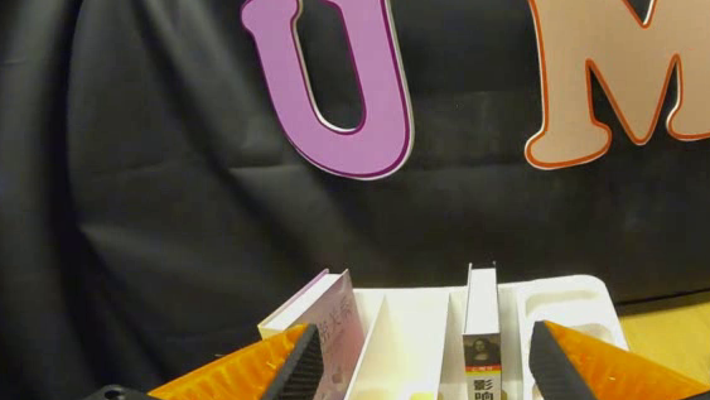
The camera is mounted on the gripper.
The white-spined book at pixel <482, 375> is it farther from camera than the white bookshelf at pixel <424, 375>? no
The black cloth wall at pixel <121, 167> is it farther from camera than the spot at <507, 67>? yes
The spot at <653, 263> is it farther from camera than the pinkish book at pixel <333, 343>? yes
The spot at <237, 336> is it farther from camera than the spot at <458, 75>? yes
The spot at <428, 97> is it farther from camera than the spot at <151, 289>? no
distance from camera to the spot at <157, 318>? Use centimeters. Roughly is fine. 71
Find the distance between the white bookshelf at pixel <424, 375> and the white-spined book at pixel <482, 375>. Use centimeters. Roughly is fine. 25
